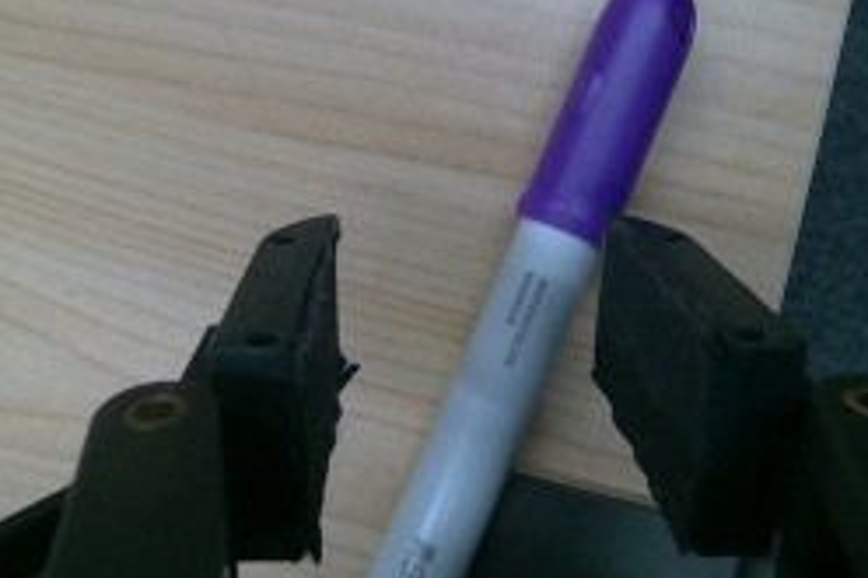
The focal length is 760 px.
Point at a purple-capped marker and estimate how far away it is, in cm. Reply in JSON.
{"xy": [540, 327], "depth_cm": 12.9}
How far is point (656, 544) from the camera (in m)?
0.13
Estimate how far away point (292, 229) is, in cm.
9.6
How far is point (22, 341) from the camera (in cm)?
14.2
